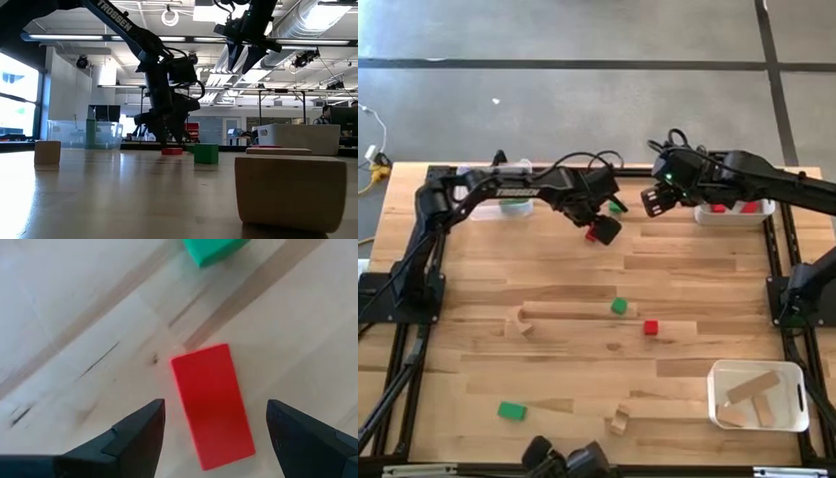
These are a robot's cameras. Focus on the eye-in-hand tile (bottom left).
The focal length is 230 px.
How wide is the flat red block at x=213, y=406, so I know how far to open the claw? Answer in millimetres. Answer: About 30 mm.
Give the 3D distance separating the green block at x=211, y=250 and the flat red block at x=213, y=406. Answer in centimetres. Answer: About 7.4 cm.
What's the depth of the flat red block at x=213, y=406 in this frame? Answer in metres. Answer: Maybe 0.119 m.
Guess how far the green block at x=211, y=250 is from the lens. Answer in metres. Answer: Roughly 0.104 m from the viewpoint.
